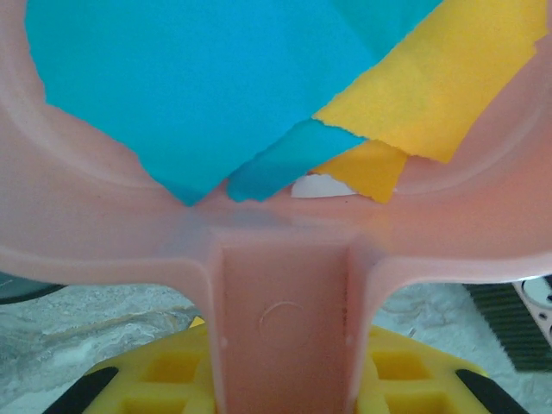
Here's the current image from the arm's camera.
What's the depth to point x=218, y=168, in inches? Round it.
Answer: 3 in
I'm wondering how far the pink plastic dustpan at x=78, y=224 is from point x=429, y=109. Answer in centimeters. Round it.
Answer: 8 cm
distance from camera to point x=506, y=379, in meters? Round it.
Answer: 0.42 m
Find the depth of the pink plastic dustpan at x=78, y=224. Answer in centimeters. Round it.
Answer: 6 cm
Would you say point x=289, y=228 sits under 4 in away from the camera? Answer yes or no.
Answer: yes
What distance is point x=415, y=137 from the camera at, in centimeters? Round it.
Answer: 8 cm
